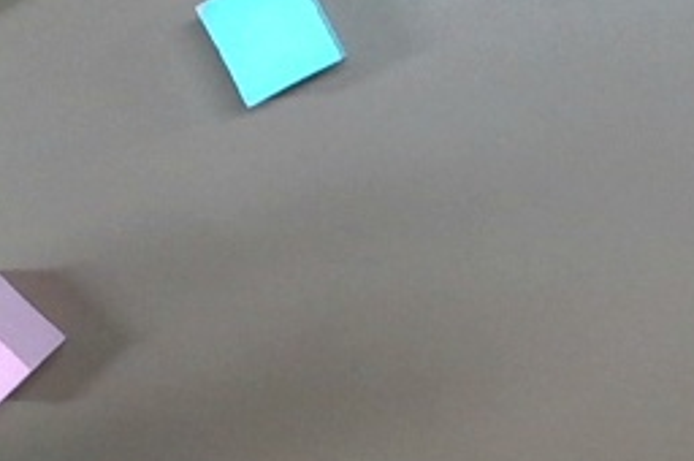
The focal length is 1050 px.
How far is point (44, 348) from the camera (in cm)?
60.7
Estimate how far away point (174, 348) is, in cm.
64.6
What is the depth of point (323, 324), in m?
0.646
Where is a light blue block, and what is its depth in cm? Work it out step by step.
Pixel: (272, 31)
Edges: (223, 56), (319, 6)
Apparent size = sqrt((319 - 223)**2 + (56 - 6)**2) = 108 px
Physical size ~ 5.8 cm
Depth = focal length * physical size / apparent size = 1050 * 5.8 / 108 = 56.4 cm
